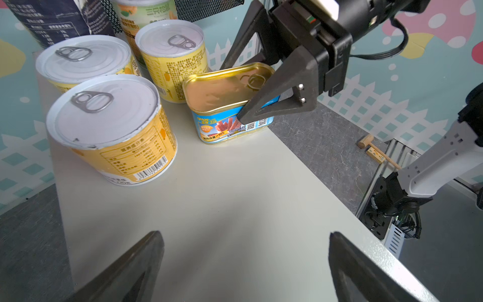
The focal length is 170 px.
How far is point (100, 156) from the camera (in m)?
0.119
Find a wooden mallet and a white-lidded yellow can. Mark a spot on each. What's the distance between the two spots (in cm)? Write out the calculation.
Wooden mallet: at (364, 142), depth ~ 65.0 cm
White-lidded yellow can: at (170, 41), depth ~ 19.0 cm
Offset in the image plane ~ 55.5 cm
Depth offset = 65.0 - 19.0 = 46.0 cm
Straight-line distance = sqrt(offset in the image plane**2 + depth offset**2) = sqrt(55.5**2 + 46.0**2) = 72.1 cm
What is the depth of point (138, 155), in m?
0.134
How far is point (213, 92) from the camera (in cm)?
16.8
